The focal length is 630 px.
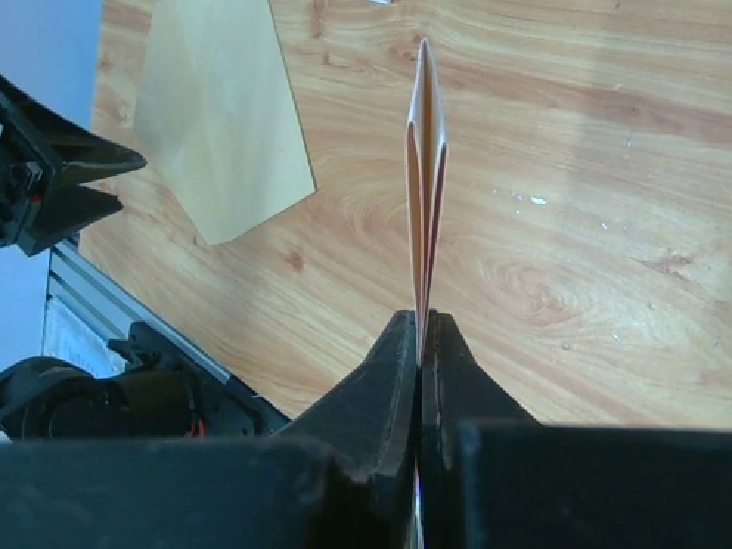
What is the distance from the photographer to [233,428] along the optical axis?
1.696 feet

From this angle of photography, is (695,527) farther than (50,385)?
No

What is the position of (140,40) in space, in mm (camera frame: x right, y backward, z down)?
(-206, -591, -215)

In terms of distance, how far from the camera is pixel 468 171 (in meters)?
0.35

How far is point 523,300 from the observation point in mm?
334

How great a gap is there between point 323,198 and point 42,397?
9.31 inches

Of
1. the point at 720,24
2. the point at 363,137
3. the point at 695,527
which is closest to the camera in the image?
the point at 695,527

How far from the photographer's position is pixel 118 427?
485 millimetres

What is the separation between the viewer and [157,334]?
1.967 feet

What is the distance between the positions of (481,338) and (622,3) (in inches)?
7.35

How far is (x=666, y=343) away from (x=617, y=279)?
3.7 centimetres

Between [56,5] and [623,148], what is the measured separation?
0.61 m

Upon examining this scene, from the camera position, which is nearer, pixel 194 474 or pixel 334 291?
pixel 194 474

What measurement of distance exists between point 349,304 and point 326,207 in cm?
6.8

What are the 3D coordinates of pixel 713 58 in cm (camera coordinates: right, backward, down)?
(15.0, -25.8, -9.3)

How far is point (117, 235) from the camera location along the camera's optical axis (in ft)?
2.13

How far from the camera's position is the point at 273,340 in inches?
19.23

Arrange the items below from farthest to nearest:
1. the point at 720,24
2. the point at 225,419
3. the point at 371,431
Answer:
the point at 225,419, the point at 720,24, the point at 371,431

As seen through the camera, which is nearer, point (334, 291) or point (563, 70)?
point (563, 70)

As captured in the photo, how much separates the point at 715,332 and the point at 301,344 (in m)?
0.28

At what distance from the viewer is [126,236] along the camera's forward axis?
0.64 metres

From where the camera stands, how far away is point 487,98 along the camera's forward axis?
0.34 metres

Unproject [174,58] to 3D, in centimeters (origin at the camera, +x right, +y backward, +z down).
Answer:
(-16.4, -55.4, -18.7)
